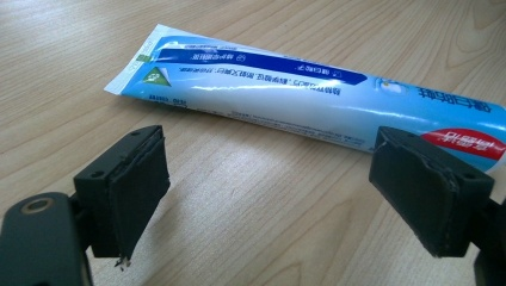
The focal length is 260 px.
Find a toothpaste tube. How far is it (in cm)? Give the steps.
Position in the image: (190, 70)
Edge pixels: (303, 134), (319, 63)
Size in pixels = √((319 - 303)² + (134 - 63)²) = 73 px
Physical size ≈ 3.5 cm
Distance = focal length × physical size / size in pixels = 260 × 3.5 / 73 = 12.5 cm
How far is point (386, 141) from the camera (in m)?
0.086
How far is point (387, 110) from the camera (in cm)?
11.6
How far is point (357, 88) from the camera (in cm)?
11.8
